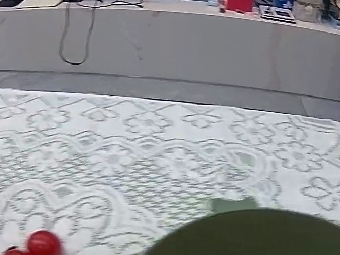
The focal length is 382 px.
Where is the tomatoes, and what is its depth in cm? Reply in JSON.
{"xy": [44, 246], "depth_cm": 29.6}
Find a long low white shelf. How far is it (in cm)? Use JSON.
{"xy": [152, 34], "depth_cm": 147.8}
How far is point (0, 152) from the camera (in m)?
0.442
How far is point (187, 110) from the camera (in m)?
0.528
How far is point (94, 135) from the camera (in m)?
0.472
